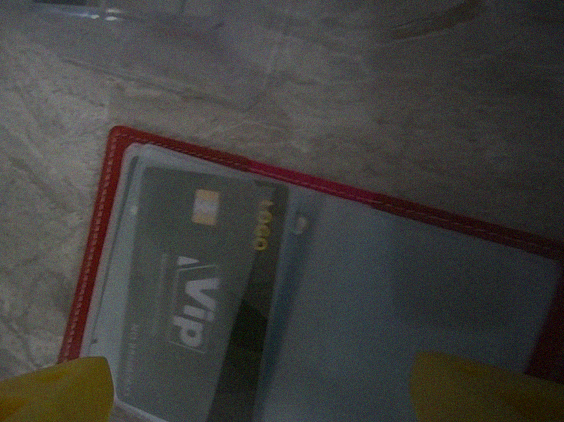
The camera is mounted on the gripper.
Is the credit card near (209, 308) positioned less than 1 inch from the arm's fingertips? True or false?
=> false
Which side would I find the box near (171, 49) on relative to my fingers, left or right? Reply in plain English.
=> Relative to the end effector, the box near (171, 49) falls on the left.
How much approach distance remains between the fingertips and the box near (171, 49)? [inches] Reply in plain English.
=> Along the tool axis, the box near (171, 49) sits beyond the tool tip by 3.4 inches.
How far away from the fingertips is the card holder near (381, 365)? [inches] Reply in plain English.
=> From the fingertips, the distance to the card holder near (381, 365) comes to 1.5 inches.
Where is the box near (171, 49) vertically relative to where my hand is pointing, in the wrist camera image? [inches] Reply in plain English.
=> In the wrist camera image, the vertical offset of the box near (171, 49) from the gripper's pointing line is 2.9 inches up.
